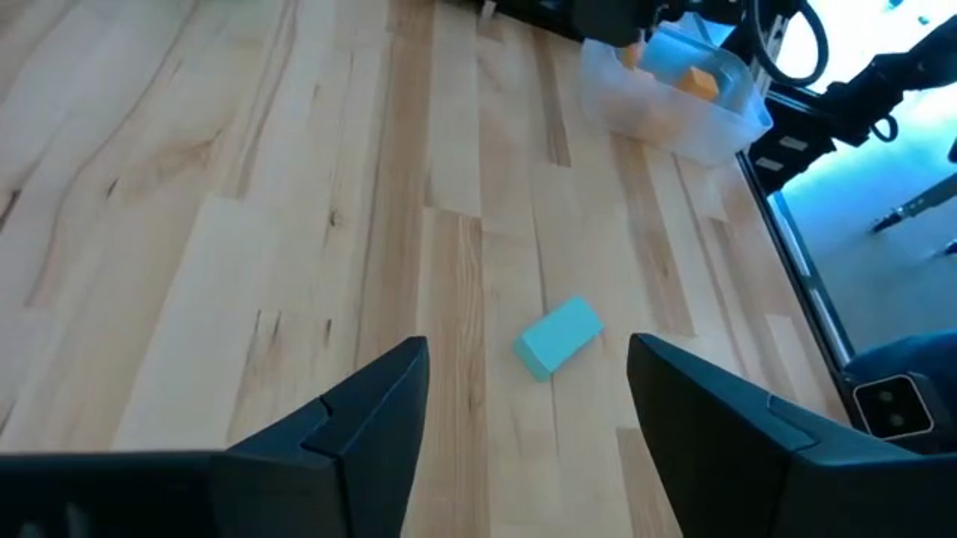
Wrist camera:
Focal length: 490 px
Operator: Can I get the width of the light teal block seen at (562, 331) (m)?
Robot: 0.029 metres
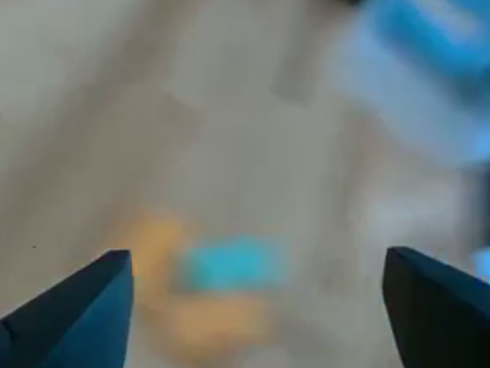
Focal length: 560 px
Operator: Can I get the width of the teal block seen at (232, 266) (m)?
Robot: 0.033 metres
